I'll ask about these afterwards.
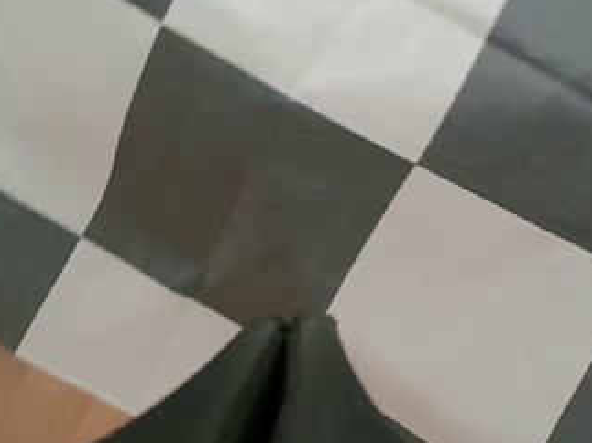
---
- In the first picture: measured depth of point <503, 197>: 398mm
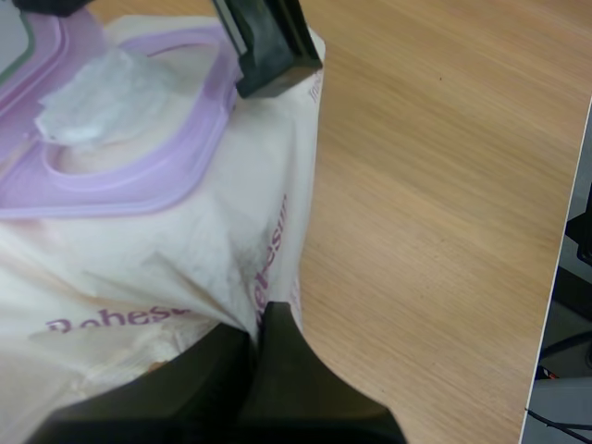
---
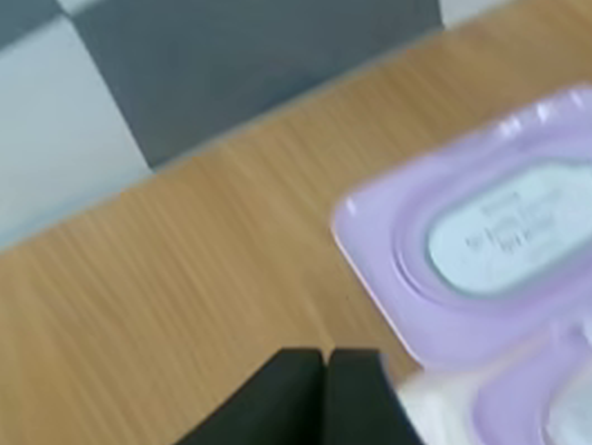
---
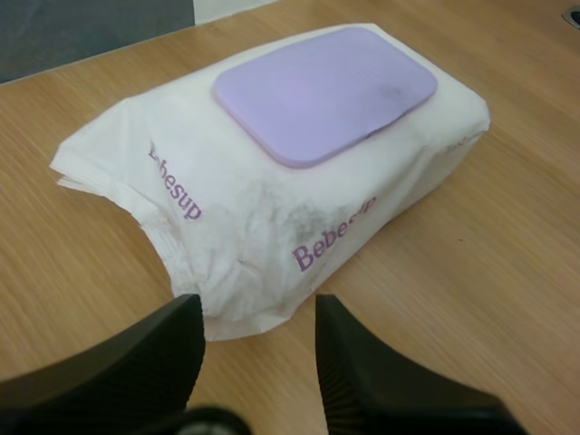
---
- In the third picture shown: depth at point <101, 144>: 383mm
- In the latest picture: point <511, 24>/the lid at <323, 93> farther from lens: Point <511, 24>
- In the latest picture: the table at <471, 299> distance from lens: 210mm
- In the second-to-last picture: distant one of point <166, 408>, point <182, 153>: Point <182, 153>
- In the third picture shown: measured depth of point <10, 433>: 349mm
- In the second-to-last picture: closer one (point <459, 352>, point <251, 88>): Point <459, 352>
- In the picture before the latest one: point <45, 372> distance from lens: 360mm
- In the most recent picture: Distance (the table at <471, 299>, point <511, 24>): 371mm
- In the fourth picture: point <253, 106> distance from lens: 160mm
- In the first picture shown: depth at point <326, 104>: 391mm
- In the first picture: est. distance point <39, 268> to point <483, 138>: 289mm
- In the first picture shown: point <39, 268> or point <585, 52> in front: Point <585, 52>
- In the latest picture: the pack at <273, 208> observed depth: 142mm
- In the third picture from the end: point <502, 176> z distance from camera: 257mm
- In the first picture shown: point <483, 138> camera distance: 388mm
